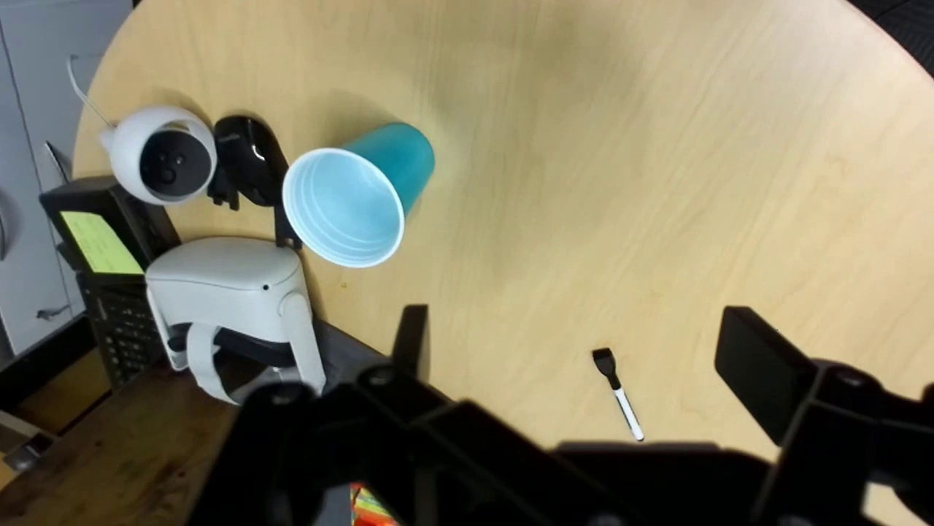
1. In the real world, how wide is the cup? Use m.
0.11
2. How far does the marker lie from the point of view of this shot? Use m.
0.53
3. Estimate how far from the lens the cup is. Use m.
0.47
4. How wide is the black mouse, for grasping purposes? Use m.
0.06
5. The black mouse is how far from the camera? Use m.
0.50
